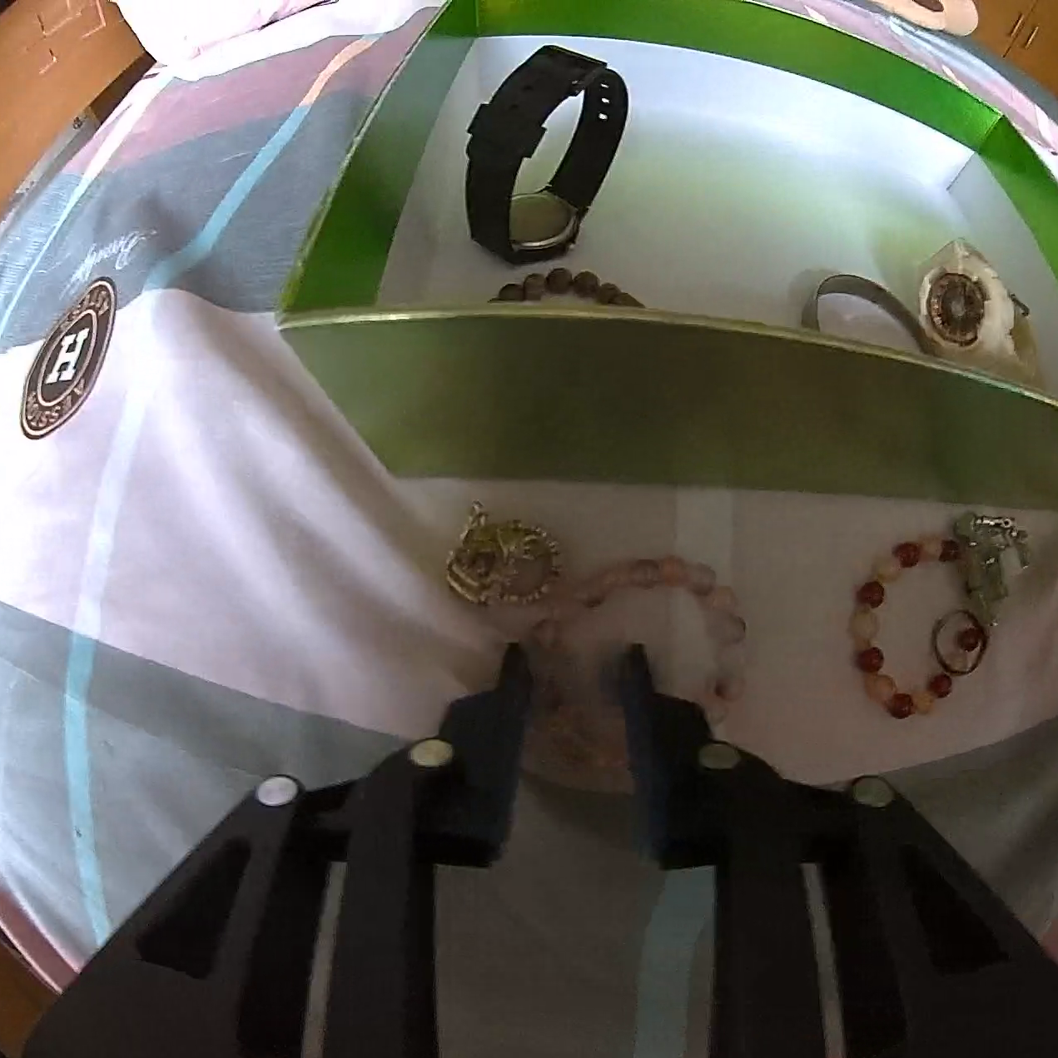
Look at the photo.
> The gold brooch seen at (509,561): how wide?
It's about 2.5 cm across.
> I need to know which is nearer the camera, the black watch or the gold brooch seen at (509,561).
The closer one is the gold brooch.
